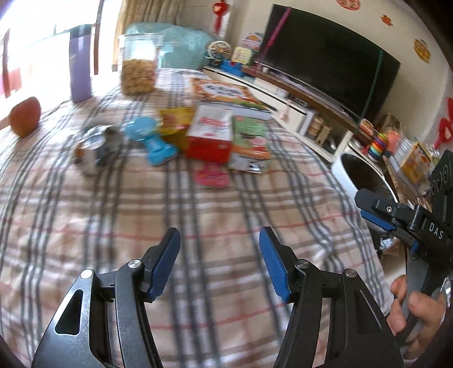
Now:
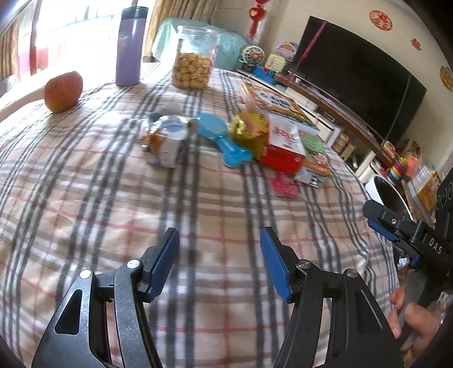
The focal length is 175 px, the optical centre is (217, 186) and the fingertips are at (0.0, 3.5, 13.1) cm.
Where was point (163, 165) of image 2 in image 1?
[90, 173]
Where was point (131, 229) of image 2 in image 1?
[66, 233]
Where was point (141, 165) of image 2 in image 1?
[76, 176]
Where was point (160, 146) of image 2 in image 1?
[82, 157]
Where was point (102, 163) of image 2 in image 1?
[49, 179]
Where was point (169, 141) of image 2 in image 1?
[87, 151]
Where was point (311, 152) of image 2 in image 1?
[246, 136]
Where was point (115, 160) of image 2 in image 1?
[58, 175]
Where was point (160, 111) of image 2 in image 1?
[91, 123]
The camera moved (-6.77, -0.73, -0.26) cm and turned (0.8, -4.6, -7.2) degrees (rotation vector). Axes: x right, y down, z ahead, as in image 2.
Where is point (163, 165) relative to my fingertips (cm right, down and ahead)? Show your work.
In image 1: (90, 173)
Lens distortion: too large to triangulate
Estimated depth ≈ 16.3 cm
Right of the camera ≈ -5.2 cm
Down from the camera ≈ -2.0 cm
Offset = (right, down, depth) - fingertips = (-5.2, -2.0, 16.3) - (0.0, 3.5, 13.1) = (-5.2, -5.5, 3.2) cm
Between the fingers? no
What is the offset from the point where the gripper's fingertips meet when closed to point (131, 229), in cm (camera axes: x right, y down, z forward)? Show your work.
In image 1: (66, 233)
Lens distortion: too large to triangulate
Estimated depth ≈ 12.9 cm
Right of the camera ≈ -7.2 cm
Down from the camera ≈ 3.6 cm
Offset = (right, down, depth) - fingertips = (-7.2, 3.6, 12.9) - (0.0, 3.5, 13.1) = (-7.2, 0.1, -0.2) cm
Between the fingers? no
